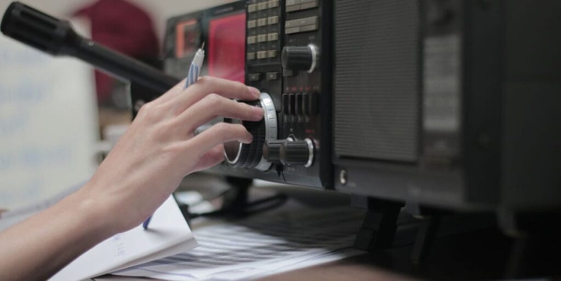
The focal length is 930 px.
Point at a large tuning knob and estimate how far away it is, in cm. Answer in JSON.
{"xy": [259, 138], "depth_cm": 71.0}
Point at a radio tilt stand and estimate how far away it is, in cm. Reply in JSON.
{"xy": [377, 223], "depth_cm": 67.6}
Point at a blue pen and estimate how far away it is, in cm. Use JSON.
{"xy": [189, 83], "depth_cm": 70.8}
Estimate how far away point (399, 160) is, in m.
0.586
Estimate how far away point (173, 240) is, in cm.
68.8
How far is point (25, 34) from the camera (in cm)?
82.5
